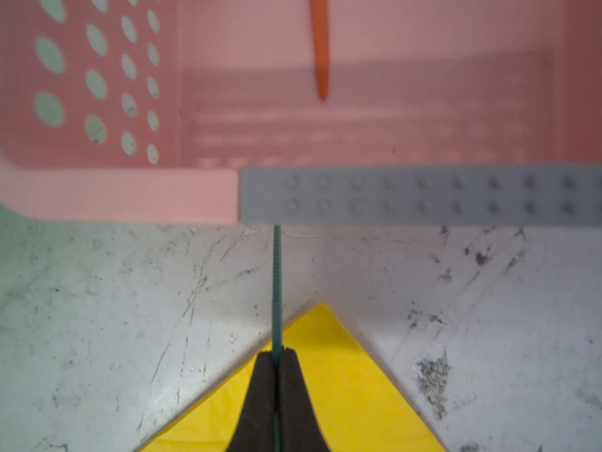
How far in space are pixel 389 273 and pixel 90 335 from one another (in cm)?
16.7

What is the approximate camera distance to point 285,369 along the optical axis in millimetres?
82

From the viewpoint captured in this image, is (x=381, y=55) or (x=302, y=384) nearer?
(x=302, y=384)

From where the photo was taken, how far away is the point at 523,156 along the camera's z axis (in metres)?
0.130

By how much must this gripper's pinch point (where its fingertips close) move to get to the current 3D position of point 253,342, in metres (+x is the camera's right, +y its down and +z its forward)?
(-0.014, 0.009, 0.039)

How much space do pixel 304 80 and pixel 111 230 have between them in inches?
5.17

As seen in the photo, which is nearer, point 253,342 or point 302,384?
point 302,384

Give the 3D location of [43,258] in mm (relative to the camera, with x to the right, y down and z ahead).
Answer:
(-152, 18, 134)

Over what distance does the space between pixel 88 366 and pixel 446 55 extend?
245 millimetres

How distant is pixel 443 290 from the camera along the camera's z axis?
0.134m

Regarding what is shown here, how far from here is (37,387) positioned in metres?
0.134

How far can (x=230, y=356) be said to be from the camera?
0.134m

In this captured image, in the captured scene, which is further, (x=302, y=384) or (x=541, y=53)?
(x=541, y=53)

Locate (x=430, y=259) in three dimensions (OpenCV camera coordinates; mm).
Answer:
(63, 15, 134)

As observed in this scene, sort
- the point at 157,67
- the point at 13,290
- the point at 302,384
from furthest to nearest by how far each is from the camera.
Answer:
1. the point at 13,290
2. the point at 157,67
3. the point at 302,384

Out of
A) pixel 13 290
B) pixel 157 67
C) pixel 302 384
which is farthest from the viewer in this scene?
pixel 13 290

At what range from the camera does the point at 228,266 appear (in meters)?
0.134

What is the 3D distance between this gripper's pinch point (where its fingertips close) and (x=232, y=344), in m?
0.048

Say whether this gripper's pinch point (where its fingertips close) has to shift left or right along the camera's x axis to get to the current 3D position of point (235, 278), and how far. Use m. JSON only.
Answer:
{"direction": "left", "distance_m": 0.024}

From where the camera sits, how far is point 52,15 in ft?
0.212

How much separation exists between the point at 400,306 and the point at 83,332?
17.4 centimetres

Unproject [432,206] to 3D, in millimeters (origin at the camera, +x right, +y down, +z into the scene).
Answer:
(25, -3, 52)

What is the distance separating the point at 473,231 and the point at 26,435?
26.7 centimetres

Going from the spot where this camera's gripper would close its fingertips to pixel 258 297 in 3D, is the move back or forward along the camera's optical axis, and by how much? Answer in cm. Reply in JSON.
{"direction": "forward", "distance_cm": 3.9}

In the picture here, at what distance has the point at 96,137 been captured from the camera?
3.14 inches

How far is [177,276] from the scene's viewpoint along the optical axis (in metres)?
0.134

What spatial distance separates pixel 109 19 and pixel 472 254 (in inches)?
7.14
